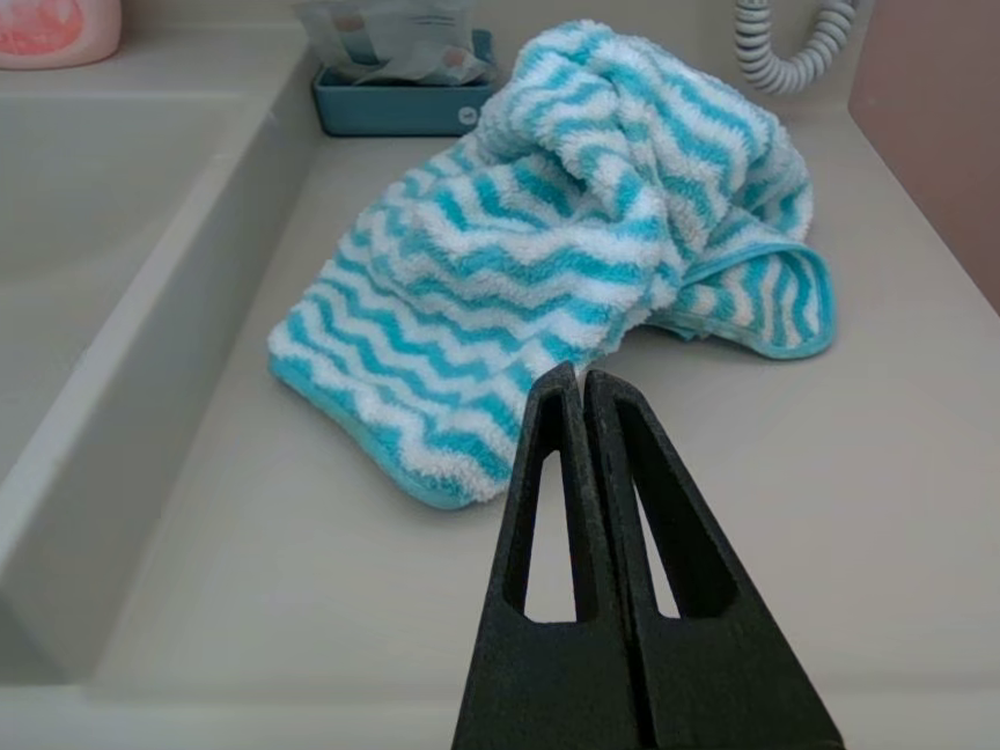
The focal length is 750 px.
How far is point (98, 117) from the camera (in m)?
0.402
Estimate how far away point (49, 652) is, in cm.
21.5
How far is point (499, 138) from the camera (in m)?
0.298
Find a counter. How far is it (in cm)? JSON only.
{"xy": [890, 521], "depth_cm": 27.8}
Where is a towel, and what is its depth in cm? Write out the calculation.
Position in the image: (543, 256)
Endpoints: (396, 483), (760, 108)
Apparent size = sqrt((760 - 396)^2 + (483 - 108)^2) = 523 px
Real size ≈ 20.7 cm
Depth = focal length * real size / apparent size = 750 * 20.7 / 523 = 29.7 cm
